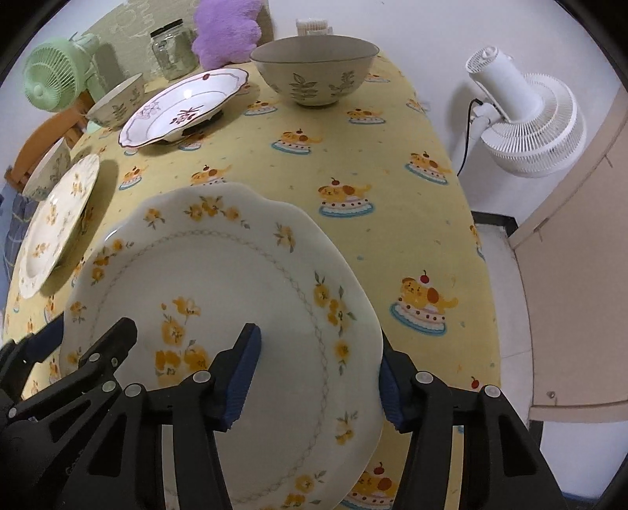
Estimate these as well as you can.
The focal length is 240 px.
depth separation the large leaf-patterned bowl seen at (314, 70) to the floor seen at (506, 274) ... 708 mm
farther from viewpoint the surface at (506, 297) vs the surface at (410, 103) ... the surface at (506, 297)
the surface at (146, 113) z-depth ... 221 mm
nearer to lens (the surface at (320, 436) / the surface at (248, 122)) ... the surface at (320, 436)
